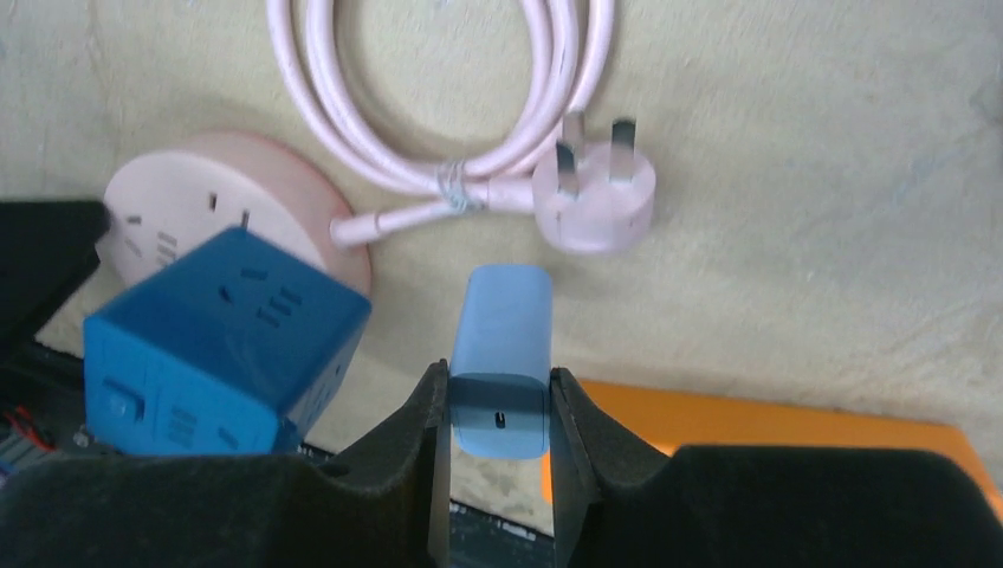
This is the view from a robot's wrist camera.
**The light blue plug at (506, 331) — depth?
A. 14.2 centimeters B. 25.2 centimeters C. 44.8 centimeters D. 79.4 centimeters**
A.

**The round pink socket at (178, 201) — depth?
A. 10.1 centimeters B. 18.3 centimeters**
B.

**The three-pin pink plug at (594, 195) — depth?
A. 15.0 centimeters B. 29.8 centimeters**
A.

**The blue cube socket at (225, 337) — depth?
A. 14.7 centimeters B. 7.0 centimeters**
A.

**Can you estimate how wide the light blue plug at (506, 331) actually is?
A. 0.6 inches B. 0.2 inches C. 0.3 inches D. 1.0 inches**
D.

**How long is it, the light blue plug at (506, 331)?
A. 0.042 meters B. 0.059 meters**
B.

